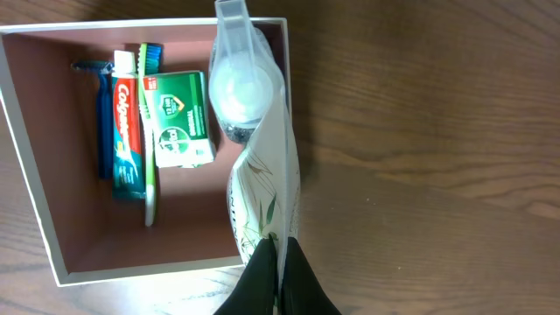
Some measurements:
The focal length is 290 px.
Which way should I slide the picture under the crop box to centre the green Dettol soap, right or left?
right

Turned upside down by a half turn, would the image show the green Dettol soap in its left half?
no

